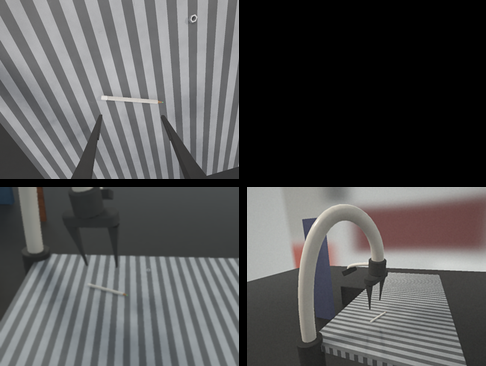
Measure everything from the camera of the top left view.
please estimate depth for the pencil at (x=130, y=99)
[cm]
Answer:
22.8 cm
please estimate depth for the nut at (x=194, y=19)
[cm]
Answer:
19.3 cm
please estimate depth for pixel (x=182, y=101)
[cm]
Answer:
25.3 cm
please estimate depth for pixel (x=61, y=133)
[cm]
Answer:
24.7 cm
